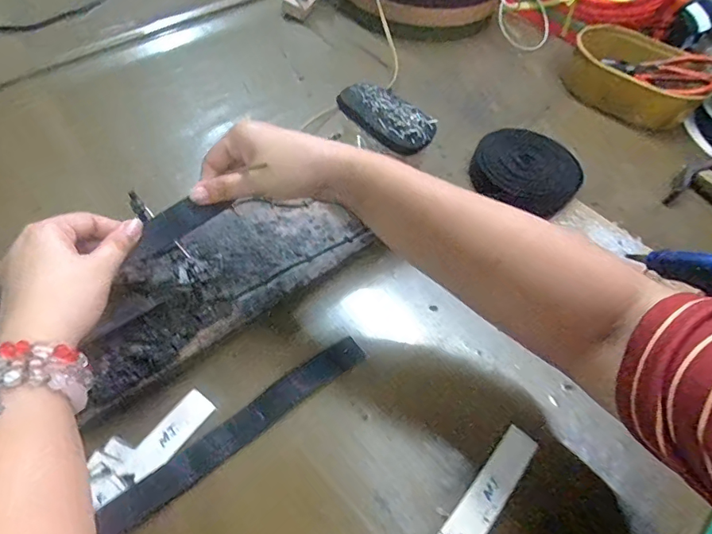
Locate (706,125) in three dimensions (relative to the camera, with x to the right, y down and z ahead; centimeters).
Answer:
(46.8, -19.0, 64.5)

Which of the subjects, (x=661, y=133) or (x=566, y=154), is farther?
(x=661, y=133)

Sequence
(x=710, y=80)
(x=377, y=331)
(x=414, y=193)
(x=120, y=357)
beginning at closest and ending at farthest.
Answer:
(x=414, y=193) < (x=120, y=357) < (x=377, y=331) < (x=710, y=80)

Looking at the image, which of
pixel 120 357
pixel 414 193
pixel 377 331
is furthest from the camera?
pixel 377 331

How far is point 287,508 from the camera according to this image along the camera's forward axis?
345mm

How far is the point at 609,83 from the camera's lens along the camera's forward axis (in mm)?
658

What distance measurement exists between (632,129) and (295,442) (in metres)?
0.642

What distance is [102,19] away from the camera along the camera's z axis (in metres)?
0.700

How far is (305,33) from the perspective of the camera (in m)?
0.699

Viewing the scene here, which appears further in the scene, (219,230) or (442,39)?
(442,39)

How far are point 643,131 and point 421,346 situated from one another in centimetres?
50.1

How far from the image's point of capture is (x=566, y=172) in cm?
55.2

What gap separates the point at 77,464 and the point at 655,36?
88.0 cm

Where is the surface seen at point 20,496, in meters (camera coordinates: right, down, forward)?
(-0.147, 0.100, 0.186)

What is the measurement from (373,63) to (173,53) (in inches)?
11.76

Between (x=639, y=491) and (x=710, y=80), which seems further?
(x=710, y=80)

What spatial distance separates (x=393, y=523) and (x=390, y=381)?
111 mm

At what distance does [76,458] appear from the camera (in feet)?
0.723

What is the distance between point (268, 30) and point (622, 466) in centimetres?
71.7

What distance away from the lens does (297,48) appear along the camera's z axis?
0.678m

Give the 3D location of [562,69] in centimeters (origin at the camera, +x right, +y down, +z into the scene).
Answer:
(31.4, -30.3, 71.8)

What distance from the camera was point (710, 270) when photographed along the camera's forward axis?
0.445 m

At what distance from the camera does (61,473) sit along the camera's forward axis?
207 millimetres
